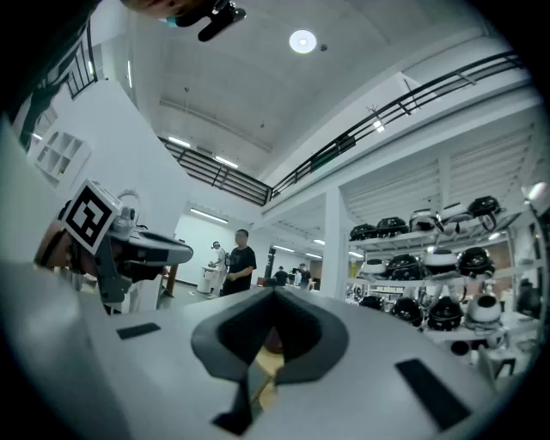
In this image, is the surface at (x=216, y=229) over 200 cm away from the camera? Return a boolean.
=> True
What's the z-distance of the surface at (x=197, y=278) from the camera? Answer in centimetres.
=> 355.3
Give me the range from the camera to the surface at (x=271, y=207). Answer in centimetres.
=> 330.9
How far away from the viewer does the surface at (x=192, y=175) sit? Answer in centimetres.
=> 302.9
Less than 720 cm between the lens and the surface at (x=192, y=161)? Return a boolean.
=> True
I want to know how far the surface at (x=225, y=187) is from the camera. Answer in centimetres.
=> 350.0
